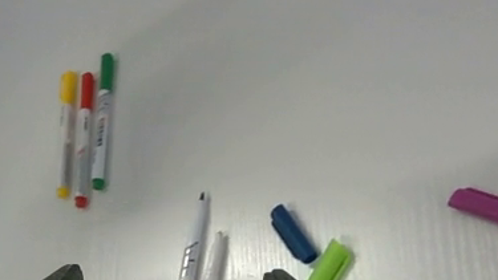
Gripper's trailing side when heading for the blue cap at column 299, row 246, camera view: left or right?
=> left
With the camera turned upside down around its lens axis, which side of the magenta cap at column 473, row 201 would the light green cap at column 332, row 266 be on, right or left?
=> right
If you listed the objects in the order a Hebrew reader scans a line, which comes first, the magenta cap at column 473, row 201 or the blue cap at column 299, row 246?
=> the magenta cap
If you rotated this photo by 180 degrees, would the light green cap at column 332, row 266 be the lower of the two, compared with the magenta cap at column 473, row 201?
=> no
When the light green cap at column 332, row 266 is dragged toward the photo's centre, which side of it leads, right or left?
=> left
